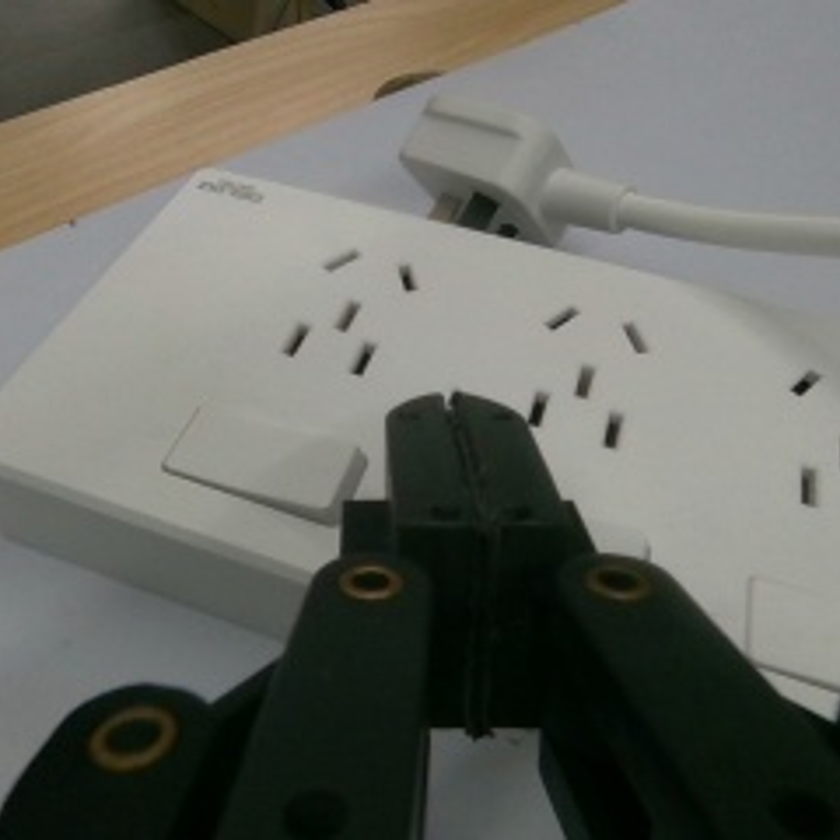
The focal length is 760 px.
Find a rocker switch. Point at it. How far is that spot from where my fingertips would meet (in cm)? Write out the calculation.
Where the fingertips would meet: pixel (436, 470), depth ~ 11.4 cm
Rocker switch: pixel (264, 463), depth ~ 11.5 cm
Forward = object depth - fingertip depth = 11.5 - 11.4 = 0.1 cm
Right of the fingertips ~ -2.6 cm
Down from the fingertips ~ -0.1 cm
Straight-line distance = sqrt(forward**2 + right**2 + down**2) = sqrt(0.1**2 + (-2.6)**2 + (-0.1)**2) = 2.6 cm
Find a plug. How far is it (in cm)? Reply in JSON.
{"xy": [481, 162], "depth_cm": 16.2}
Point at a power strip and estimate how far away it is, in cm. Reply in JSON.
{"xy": [680, 421], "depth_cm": 12.7}
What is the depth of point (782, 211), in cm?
21.0
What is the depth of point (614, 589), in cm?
7.2
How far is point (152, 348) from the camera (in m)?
0.133
